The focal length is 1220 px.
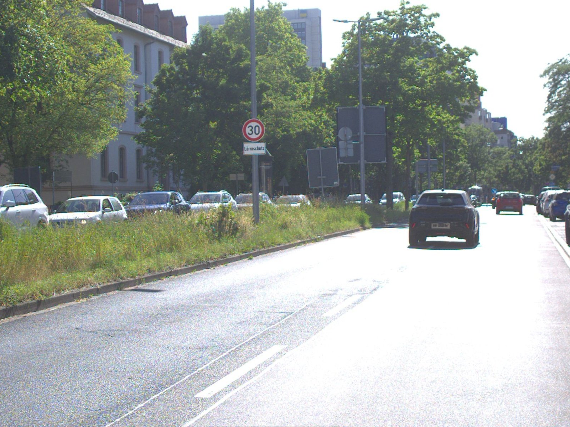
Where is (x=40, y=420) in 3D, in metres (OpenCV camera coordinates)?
(-1.62, 1.36, 8.07)

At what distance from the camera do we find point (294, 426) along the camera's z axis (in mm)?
8042

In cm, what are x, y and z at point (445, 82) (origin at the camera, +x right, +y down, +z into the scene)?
(840, -682, 6399)

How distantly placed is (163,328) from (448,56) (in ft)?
176

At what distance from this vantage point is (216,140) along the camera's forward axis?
7025 centimetres

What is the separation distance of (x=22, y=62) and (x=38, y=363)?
1448 inches

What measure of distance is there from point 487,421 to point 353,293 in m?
9.54

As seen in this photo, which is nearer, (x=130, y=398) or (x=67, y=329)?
(x=130, y=398)

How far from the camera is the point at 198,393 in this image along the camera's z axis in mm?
9166

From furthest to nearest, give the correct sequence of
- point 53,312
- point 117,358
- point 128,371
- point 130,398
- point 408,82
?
point 408,82
point 53,312
point 117,358
point 128,371
point 130,398

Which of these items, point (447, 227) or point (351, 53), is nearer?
point (447, 227)

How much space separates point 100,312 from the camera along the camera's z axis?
1511cm

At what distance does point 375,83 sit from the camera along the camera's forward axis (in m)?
63.7

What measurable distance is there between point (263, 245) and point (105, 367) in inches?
699

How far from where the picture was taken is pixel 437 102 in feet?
220

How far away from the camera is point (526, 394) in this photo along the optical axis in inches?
373

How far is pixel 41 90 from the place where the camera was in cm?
5543

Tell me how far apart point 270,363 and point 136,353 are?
4.47 feet

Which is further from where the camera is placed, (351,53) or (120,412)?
(351,53)

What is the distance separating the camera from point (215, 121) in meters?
74.2

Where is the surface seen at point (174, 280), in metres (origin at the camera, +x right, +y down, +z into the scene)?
(-1.85, 1.11, 20.38)

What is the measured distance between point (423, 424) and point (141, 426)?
1.87m

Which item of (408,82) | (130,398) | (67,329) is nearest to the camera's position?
(130,398)
